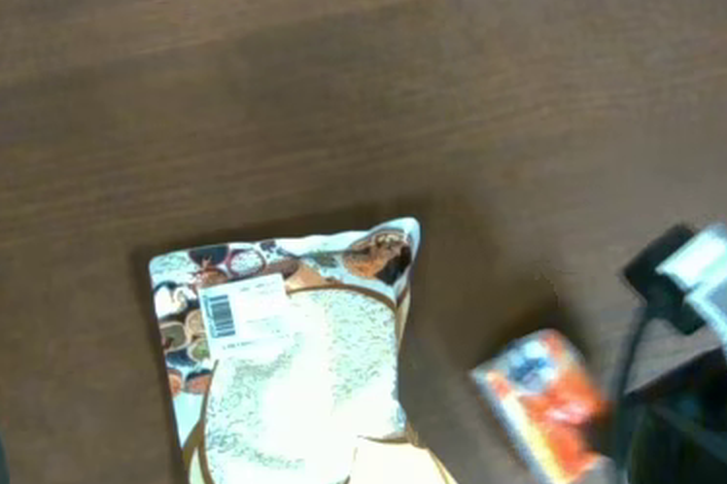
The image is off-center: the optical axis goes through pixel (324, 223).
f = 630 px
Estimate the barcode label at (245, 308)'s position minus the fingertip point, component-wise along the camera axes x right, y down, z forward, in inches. [-1.7, 0.6, 10.3]
